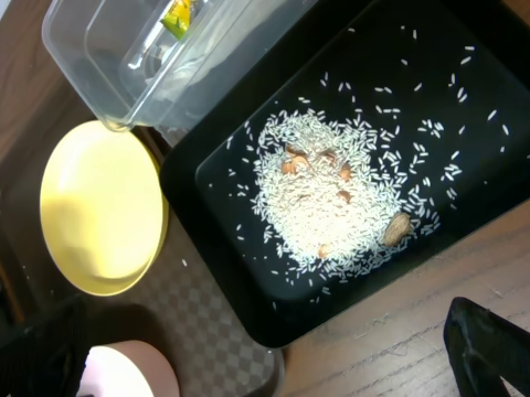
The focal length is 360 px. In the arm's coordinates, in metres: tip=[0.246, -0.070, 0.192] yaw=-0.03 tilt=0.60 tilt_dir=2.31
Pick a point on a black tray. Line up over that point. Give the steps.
Black tray: pixel (518, 78)
Spot straight below the gripper: (376, 239)
Offset right in the image ~ 0.091 m
Offset up in the image ~ 0.112 m
Image right, in the arm's axes = (cos(yaw), sin(yaw)) = (cos(-0.03), sin(-0.03)) = (1.000, -0.030)
Image up, in the arm's axes = (-sin(yaw), cos(yaw)) = (0.030, 1.000)
Move = offset right * image right + offset up * image up = 0.091 * (1.000, -0.030) + 0.112 * (0.030, 1.000) = (0.094, 0.109) m
Target = tip + move = (0.246, -0.070) + (0.094, 0.109) = (0.340, 0.039) m
Length of the move = sqrt(0.094**2 + 0.109**2) = 0.144 m
Lined up already (within 0.02 m)? 0.144 >= 0.02, so no
